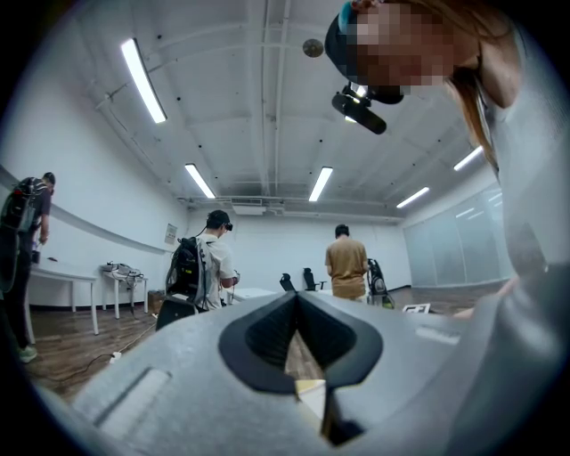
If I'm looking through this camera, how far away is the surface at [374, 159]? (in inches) 108.9 in
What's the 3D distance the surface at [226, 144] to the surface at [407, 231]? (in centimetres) 613.5 cm
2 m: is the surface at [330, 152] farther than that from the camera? Yes
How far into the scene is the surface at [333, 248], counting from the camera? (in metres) 1.313 m
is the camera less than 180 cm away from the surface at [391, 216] No
